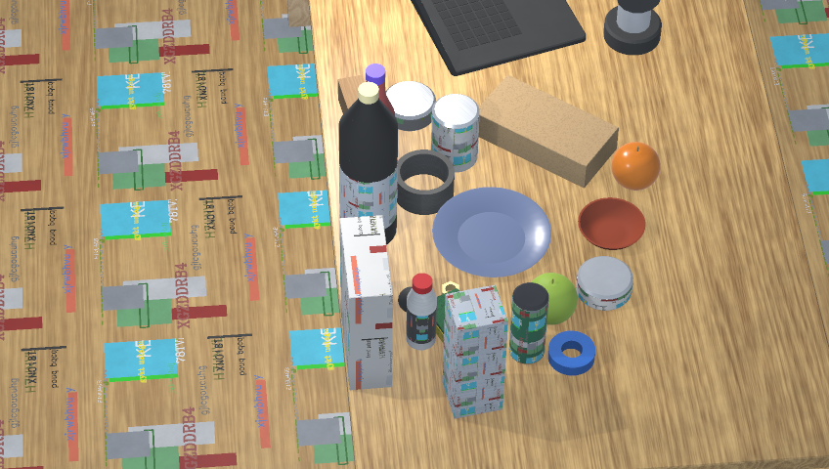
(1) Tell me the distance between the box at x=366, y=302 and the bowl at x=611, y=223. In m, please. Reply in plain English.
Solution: Straight line: 0.53 meters.
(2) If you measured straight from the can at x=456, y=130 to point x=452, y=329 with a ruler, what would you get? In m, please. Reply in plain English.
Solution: 0.46 meters
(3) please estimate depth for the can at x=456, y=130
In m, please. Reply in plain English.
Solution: Around 4.25 meters.
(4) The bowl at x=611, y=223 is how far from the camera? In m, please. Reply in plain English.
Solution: Maybe 4.26 meters.
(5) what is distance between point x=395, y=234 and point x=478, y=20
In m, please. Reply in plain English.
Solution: Best guess: 0.48 meters.
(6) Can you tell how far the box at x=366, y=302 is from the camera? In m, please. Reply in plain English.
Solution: The depth is 3.90 meters.
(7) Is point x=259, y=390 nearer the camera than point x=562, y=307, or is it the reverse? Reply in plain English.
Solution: Point x=562, y=307, by the look of it.
